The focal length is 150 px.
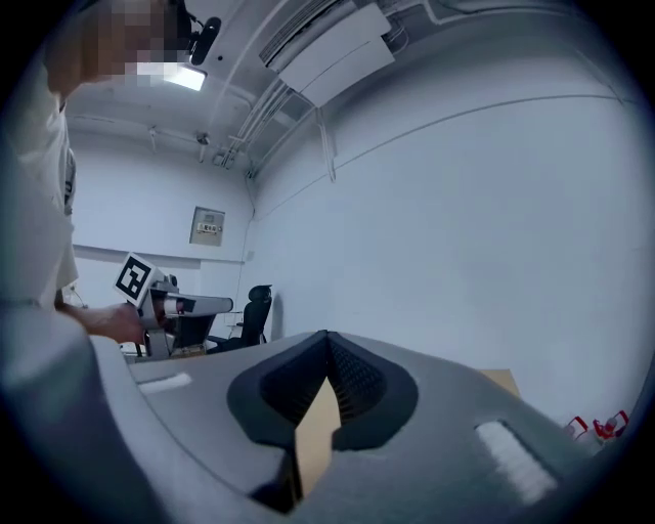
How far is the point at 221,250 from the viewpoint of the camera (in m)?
1.939

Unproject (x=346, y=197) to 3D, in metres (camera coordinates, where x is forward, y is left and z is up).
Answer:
(1.085, -0.138, 0.453)

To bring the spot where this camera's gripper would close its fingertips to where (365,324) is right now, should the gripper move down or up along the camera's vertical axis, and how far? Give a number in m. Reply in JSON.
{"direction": "down", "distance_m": 0.354}

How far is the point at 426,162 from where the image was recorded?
0.703 meters

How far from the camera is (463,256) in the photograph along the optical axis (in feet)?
1.901

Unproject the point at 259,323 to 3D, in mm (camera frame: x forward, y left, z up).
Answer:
(1369, 661, -632)

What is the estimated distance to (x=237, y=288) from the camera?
206.4cm

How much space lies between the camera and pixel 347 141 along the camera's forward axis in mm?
1116

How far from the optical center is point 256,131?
1.497 m

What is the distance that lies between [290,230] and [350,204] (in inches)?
29.23

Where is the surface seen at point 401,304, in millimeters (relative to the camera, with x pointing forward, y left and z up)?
(764, -395, -244)

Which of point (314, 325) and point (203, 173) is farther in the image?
point (203, 173)

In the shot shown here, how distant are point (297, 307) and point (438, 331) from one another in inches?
43.79

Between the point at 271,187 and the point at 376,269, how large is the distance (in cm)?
183.2

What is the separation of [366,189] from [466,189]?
589 mm

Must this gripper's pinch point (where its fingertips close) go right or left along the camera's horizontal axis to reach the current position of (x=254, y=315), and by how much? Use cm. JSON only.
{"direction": "left", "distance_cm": 66.3}

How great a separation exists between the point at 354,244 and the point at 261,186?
200.1 centimetres

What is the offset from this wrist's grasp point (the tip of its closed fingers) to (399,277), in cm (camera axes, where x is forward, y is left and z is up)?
(68.2, -39.5, -5.0)

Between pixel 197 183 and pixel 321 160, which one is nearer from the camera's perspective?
pixel 321 160

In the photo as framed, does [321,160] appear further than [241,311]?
No

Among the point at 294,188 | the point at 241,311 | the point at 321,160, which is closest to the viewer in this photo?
the point at 321,160

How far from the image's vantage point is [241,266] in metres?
2.133

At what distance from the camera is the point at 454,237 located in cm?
61.0

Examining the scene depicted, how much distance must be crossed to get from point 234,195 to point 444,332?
2.826 metres

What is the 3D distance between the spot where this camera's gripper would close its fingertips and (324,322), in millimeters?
1108

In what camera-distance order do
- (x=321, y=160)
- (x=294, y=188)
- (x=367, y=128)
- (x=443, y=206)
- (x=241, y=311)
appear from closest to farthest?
(x=443, y=206)
(x=367, y=128)
(x=321, y=160)
(x=294, y=188)
(x=241, y=311)

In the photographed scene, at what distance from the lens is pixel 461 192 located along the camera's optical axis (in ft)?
1.925
